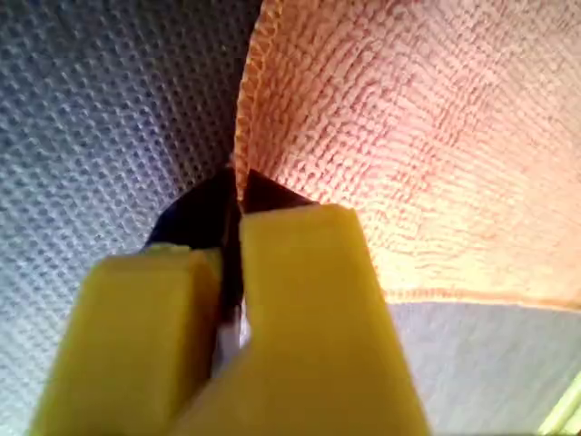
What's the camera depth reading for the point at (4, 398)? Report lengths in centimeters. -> Approximately 11.9 cm.
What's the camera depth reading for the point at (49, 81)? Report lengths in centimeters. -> Approximately 8.5 cm.
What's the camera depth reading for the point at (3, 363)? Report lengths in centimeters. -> Approximately 11.4 cm.
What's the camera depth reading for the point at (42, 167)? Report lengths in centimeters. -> Approximately 9.4 cm.
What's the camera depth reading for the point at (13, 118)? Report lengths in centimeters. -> Approximately 8.7 cm.
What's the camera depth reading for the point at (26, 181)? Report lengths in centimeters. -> Approximately 9.4 cm.
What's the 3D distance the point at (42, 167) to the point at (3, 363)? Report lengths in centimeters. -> Straight line: 5.4 cm.
